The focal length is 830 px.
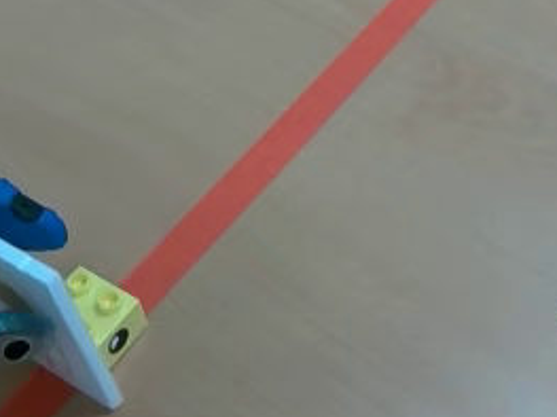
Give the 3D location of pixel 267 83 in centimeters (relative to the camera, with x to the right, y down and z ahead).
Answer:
(-0.5, -6.2, 42.0)

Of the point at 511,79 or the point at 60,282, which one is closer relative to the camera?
the point at 60,282

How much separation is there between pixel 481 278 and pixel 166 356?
0.443 feet

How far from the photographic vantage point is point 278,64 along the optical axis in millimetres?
428

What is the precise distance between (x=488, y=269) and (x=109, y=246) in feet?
0.541

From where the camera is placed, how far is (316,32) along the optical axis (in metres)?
0.439

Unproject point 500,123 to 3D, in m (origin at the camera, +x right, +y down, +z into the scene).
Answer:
(0.106, -0.040, 0.395)

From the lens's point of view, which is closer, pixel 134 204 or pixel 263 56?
pixel 134 204

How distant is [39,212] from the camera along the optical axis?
0.304 m

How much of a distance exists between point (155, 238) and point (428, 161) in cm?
12.9

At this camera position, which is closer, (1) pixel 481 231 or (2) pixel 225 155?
(1) pixel 481 231

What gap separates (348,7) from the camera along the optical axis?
0.450 metres

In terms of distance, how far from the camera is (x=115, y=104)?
419 mm

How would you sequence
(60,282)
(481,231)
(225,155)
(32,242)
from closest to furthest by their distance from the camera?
(60,282)
(32,242)
(481,231)
(225,155)

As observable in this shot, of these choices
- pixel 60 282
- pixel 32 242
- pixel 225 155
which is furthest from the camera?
pixel 225 155

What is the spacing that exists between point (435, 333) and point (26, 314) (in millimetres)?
158

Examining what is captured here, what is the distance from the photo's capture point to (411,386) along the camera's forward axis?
320 mm

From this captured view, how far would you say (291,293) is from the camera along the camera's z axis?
1.141 feet

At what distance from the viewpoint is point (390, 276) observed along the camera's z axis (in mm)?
350

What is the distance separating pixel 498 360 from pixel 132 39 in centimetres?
25.3

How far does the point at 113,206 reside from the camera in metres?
0.381

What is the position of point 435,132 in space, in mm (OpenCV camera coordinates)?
(74, -36, 394)

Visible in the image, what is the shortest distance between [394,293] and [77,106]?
0.187 metres
